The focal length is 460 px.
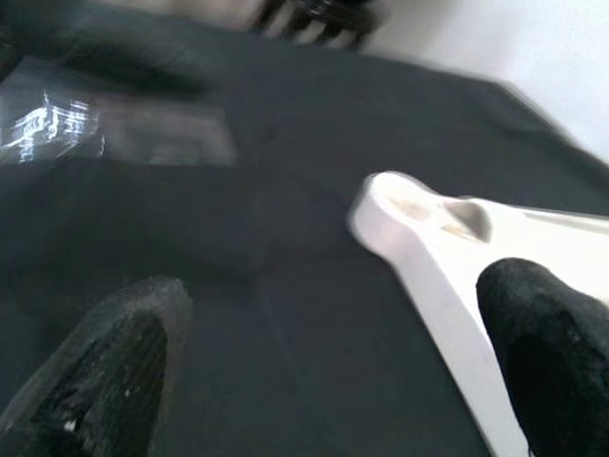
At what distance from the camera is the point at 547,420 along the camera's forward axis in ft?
0.247

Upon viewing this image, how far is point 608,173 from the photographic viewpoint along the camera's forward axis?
0.704m

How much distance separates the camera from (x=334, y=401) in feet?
0.757

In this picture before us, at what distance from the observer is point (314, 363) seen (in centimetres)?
24.3

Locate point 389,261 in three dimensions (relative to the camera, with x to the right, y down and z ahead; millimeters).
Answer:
(60, 23, 323)

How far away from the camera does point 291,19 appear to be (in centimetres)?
96.9

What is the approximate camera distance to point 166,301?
0.087m

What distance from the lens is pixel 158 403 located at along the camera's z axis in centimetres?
8.3

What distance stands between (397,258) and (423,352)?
0.218 feet

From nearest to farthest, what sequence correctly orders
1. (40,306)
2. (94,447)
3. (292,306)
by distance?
(94,447), (40,306), (292,306)

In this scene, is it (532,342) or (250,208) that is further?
(250,208)

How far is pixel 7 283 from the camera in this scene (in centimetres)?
20.9

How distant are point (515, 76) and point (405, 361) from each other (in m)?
0.763

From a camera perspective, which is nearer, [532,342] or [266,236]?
[532,342]

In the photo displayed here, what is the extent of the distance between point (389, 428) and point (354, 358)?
41 millimetres

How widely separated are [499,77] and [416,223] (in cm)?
69.4

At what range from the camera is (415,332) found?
0.944 feet

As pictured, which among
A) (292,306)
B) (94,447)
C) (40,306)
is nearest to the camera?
(94,447)

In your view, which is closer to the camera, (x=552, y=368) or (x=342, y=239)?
(x=552, y=368)

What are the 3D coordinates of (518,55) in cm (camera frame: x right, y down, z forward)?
(39.2, -31.6, 84.6)

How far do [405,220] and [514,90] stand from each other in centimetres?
66.0

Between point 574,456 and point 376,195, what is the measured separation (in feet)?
0.856

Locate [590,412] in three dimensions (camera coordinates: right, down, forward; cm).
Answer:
(4.1, 2.7, 6.6)
